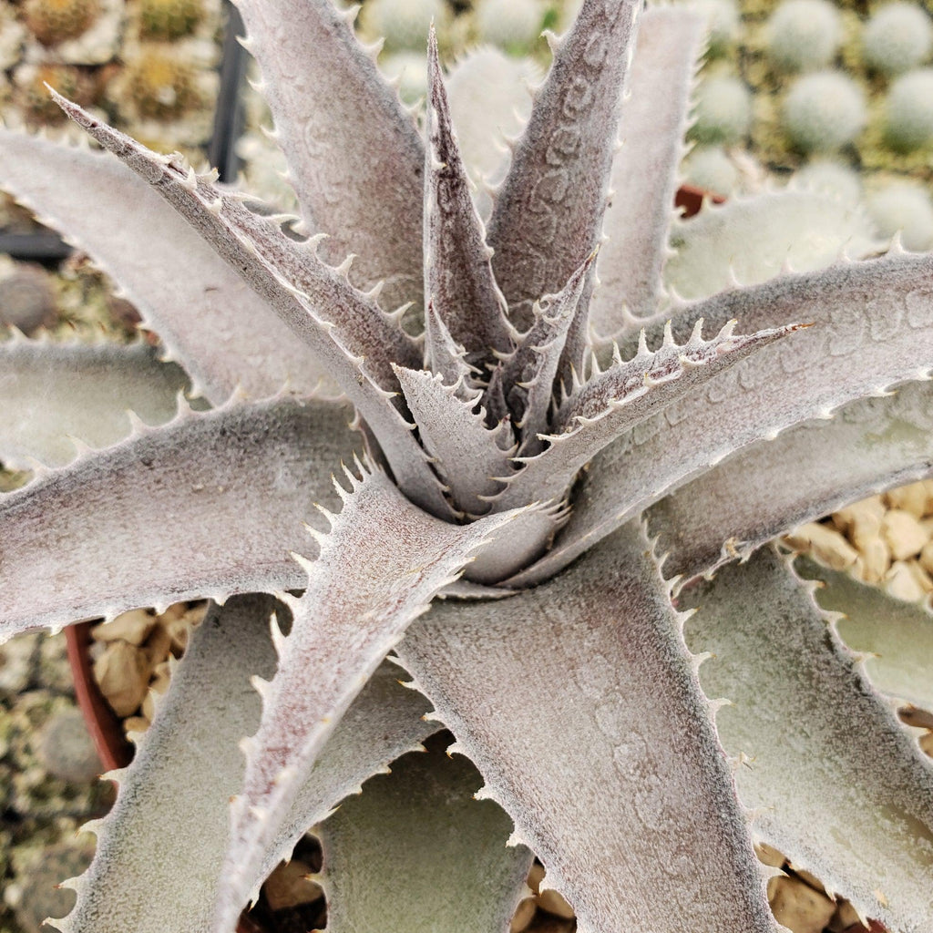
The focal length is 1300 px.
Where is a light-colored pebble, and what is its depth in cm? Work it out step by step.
Pixel: (123, 676)
Opposite edges: (119, 641), (127, 714)
Size in pixels = √((127 − 119)² + (714 − 641)²) = 73 px
True size ≈ 1.7 cm
Distance = focal length × true size / size in pixels = 1300 × 1.7 / 73 = 30.3 cm
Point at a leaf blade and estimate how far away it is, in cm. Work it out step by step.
Pixel: (646, 169)
Opposite edges: (615, 334), (673, 9)
Size in pixels = √((673 − 615)² + (334 − 9)²) = 330 px
True size ≈ 6.5 cm
Distance = focal length × true size / size in pixels = 1300 × 6.5 / 330 = 25.6 cm
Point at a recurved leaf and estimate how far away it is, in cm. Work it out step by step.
Pixel: (296, 297)
Opposite edges: (53, 91), (449, 513)
Size in pixels = √((449 − 53)² + (513 − 91)²) = 579 px
True size ≈ 9.0 cm
Distance = focal length × true size / size in pixels = 1300 × 9.0 / 579 = 20.2 cm
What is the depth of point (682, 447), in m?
0.217
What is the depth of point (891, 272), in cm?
21.8
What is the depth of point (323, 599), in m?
0.184
